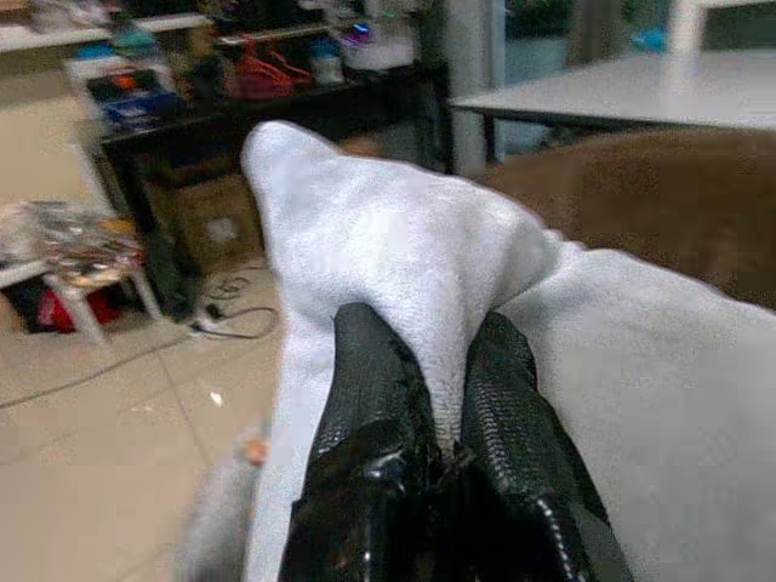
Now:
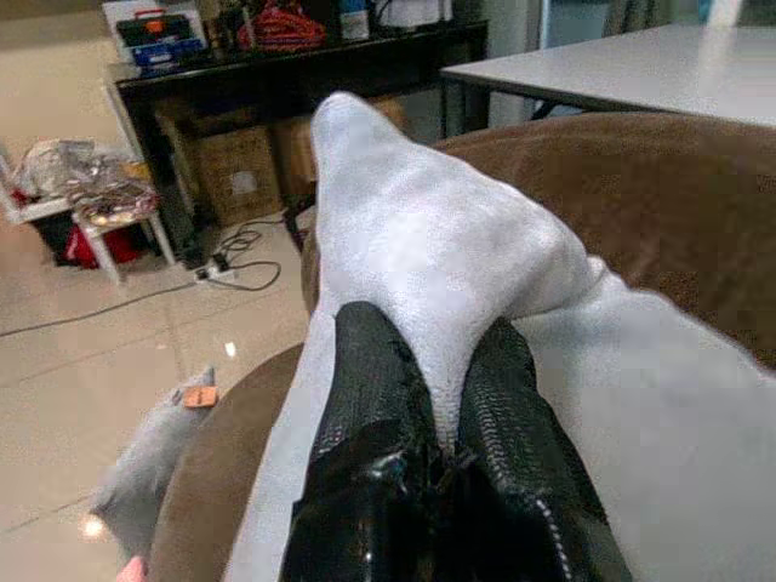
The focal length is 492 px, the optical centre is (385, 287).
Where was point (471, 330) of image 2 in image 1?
moved
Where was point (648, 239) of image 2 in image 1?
[722, 244]
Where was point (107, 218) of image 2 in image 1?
[90, 278]
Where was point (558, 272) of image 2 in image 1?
moved
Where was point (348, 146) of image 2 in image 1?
moved
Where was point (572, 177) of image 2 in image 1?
[629, 195]
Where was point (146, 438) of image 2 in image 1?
[219, 500]
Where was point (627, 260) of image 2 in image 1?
[704, 265]
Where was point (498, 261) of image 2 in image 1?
moved
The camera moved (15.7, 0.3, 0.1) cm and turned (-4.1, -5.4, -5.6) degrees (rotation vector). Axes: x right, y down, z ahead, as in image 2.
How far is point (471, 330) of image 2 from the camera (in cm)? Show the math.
Match in image 1: it moved, so can't triangulate
Estimated depth ≈ 7.4 cm
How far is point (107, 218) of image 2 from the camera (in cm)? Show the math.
Match in image 1: (90, 278)
Lens distortion: small
Corrected for the turn = (90, 278) rotated by (4.1, 5.4, 5.6) degrees = (152, 219)
Parallax in x = 152 − 107 = 45 px
Pixels from centre = 152 − 385 = -233 px
Depth = (focal length × move right − pixels from centre × move ahead) / parallax = (492 × 15.7 − (-233) × 0.1) / 45 = (7724.4 − (-23.3)) / 45 = 7747.7 / 45 = 172.2 cm
